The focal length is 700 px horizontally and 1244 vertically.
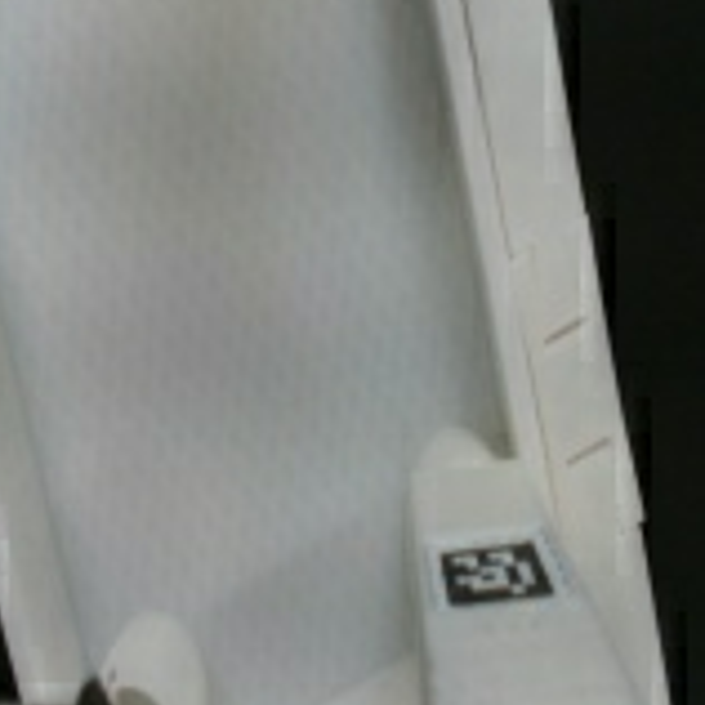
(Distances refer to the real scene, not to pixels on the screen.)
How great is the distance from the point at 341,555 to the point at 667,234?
4.48 inches

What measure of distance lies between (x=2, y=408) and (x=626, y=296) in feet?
0.611

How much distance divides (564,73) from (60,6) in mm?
148

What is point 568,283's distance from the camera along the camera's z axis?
0.187 metres

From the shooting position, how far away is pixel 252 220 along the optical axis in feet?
0.699

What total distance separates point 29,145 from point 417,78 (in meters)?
0.115

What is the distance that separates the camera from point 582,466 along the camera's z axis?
7.54 inches

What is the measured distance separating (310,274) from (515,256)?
0.062 m

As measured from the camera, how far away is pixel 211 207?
0.699 feet

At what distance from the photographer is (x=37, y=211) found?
21.5 cm

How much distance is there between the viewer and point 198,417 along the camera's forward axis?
0.218m

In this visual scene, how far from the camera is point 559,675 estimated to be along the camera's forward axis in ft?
0.359

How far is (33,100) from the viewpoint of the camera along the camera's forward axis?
0.212 metres

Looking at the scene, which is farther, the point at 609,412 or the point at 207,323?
the point at 207,323

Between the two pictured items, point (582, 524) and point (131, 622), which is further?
point (131, 622)

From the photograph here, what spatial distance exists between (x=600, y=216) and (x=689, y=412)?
45mm

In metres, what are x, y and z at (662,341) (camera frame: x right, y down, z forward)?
(0.095, -0.002, 0.214)

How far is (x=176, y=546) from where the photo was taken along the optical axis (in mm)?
222

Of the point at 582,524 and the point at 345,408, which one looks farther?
the point at 345,408

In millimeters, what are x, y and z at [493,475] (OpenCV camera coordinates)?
(37, 18, 184)

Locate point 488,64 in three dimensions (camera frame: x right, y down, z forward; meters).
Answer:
(0.035, -0.042, 0.184)
